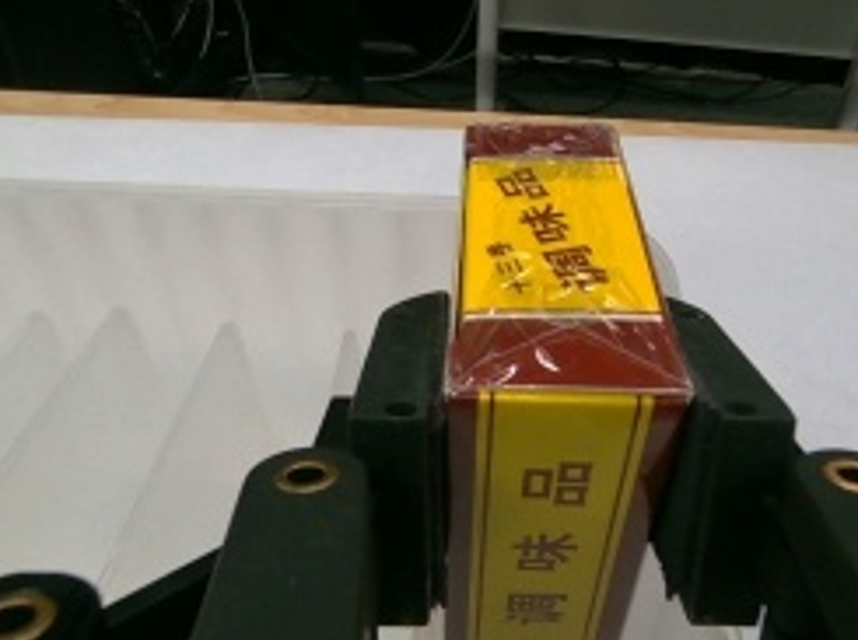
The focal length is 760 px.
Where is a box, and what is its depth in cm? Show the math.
Position in the image: (569, 382)
Edges: (450, 437), (674, 437)
Apparent span = 674 − 450 = 224 px
Real span ≈ 2.3 cm
Distance from the camera = focal length × real span / apparent span = 760 × 2.3 / 224 = 7.8 cm
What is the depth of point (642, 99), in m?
1.903
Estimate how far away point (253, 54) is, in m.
1.887
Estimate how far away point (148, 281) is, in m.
0.176
